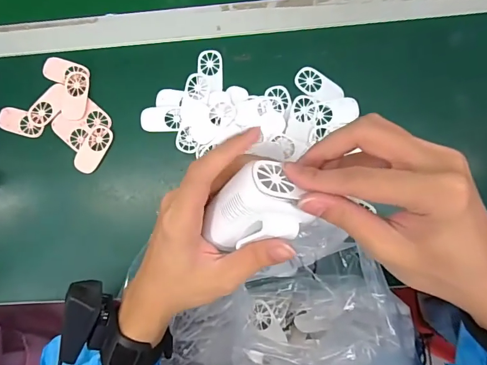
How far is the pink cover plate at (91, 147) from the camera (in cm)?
45.0
